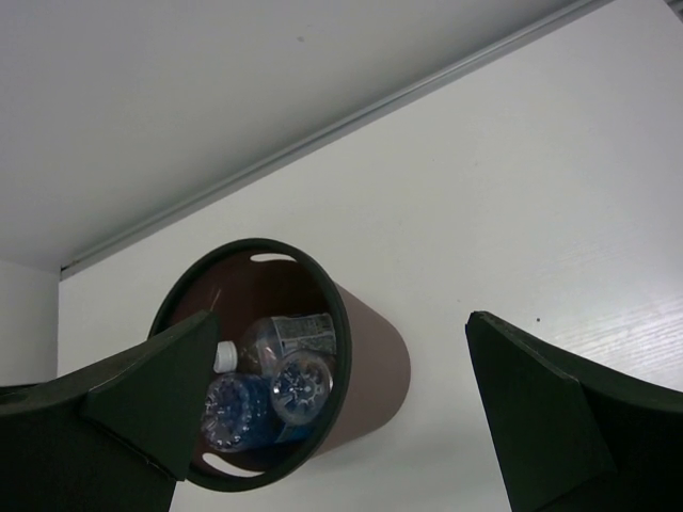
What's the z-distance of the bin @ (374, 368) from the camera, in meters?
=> 0.374
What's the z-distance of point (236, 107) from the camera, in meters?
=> 0.639
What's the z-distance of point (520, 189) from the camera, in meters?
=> 0.526
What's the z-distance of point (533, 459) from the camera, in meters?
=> 0.099
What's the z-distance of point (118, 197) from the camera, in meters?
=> 0.764
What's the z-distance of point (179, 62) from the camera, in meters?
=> 0.551
